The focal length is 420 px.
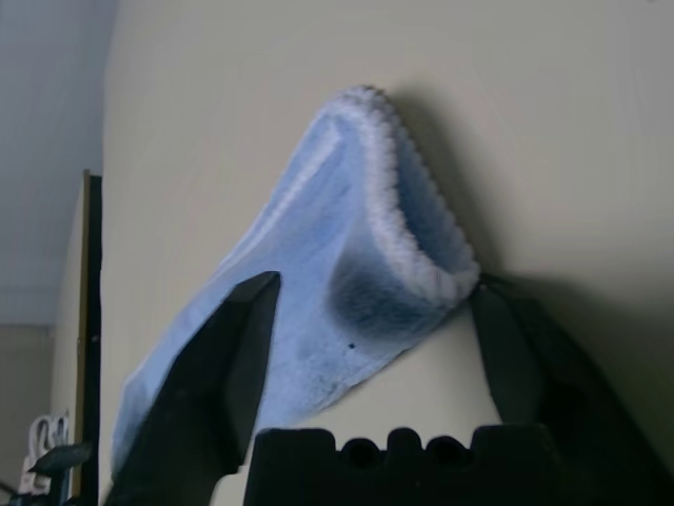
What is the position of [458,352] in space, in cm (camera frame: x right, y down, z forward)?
(3.8, 3.0, 12.4)

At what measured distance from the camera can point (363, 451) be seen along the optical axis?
66mm

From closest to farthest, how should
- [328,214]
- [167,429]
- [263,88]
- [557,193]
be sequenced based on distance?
1. [167,429]
2. [557,193]
3. [328,214]
4. [263,88]

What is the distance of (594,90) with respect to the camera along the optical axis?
9.7 cm

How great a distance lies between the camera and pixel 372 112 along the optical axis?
0.416ft

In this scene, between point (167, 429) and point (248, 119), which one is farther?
point (248, 119)

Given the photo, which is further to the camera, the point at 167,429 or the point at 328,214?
the point at 328,214

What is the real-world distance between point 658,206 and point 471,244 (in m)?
0.044

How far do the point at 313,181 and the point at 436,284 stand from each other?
3.17 inches

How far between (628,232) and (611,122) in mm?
26

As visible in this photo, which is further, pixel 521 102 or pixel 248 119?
pixel 248 119

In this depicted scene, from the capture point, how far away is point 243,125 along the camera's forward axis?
10.30 inches

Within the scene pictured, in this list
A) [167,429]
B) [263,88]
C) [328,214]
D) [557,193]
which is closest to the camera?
[167,429]

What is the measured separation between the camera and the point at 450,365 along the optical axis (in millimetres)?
125

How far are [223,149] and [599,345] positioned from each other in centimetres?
25.3

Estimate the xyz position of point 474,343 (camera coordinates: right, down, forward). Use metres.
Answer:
(0.042, 0.026, 0.120)

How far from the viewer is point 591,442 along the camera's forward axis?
0.227ft

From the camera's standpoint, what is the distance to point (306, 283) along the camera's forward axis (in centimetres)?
16.1

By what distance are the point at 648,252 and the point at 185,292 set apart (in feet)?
1.003

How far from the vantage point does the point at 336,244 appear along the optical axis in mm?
151

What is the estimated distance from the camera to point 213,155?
0.990 feet

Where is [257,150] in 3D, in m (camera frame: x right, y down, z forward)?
(-0.043, -0.060, 0.243)

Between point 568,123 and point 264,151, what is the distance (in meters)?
0.166
